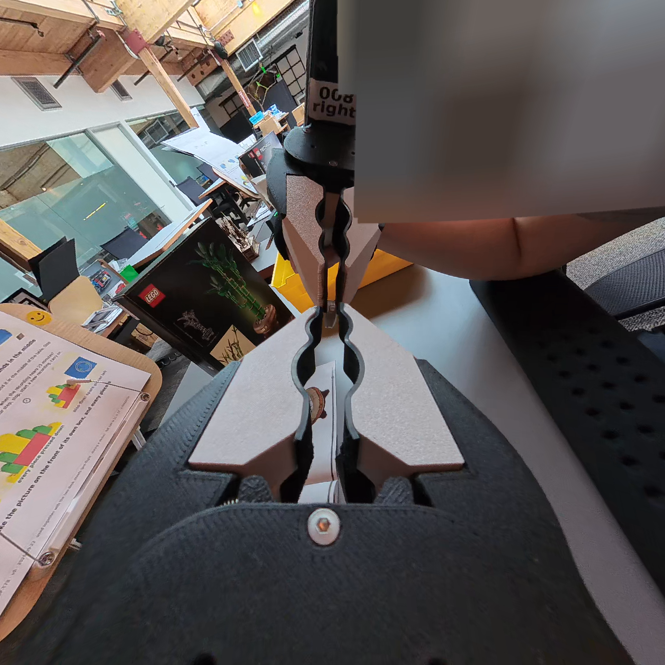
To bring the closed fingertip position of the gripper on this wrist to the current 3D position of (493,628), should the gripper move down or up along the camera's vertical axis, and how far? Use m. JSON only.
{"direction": "down", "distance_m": 0.056}

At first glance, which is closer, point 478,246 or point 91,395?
point 478,246

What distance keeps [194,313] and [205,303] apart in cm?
2.5

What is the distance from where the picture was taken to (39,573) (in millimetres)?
277

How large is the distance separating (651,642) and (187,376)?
0.770 m

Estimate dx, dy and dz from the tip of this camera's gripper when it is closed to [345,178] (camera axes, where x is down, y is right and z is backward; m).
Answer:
(-0.097, 0.010, -0.049)

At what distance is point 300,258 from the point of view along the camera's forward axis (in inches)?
6.48

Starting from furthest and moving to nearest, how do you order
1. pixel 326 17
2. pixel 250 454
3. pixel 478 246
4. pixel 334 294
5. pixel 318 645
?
pixel 334 294 > pixel 478 246 > pixel 326 17 > pixel 250 454 > pixel 318 645

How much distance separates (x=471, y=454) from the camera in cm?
6.6

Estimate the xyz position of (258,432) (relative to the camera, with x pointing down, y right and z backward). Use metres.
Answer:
(0.026, -0.019, -0.072)

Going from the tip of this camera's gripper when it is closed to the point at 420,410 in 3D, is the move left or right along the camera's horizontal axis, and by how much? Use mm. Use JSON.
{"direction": "right", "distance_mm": 25}

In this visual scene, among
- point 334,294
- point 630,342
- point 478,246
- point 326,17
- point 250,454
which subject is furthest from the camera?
point 334,294

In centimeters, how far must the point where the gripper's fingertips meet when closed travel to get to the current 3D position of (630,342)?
31.1

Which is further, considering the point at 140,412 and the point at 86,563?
the point at 140,412

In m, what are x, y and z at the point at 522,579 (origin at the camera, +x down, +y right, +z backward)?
(0.039, 0.030, -0.044)

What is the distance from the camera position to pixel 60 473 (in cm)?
32.6

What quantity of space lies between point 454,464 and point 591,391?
0.945 feet

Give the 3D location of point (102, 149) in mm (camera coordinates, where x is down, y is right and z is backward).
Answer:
(-3286, -4118, -4999)

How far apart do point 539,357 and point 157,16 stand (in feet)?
24.300

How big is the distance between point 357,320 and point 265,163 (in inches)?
49.59

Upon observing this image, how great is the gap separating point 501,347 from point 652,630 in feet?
0.802

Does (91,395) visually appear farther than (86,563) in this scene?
Yes

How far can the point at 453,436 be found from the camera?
0.070 metres

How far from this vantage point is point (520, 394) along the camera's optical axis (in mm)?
305

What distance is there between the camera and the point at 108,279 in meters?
1.903

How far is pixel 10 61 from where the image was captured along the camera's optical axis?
402.8 cm

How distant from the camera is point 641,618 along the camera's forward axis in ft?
0.592
